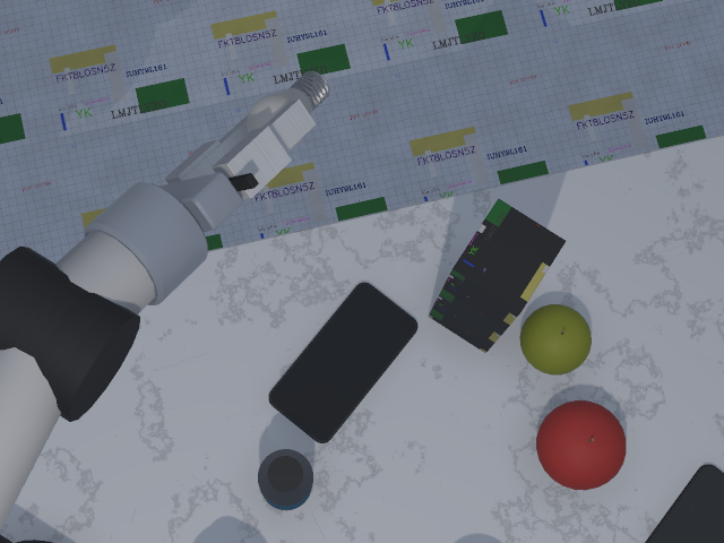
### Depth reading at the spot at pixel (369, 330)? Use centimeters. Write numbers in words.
one hundred twenty-six centimetres

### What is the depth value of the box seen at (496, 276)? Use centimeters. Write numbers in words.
one hundred eight centimetres

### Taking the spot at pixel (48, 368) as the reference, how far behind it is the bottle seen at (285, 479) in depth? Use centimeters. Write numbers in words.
twenty-seven centimetres

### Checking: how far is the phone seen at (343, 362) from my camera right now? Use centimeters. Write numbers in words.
one hundred twenty-five centimetres

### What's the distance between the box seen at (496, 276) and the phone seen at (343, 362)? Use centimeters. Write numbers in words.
twenty-three centimetres

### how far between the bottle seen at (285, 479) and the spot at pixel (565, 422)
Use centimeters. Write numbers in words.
twenty-six centimetres

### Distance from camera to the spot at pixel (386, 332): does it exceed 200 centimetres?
no

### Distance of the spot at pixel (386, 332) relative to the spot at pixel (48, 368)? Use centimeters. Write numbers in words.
forty-eight centimetres

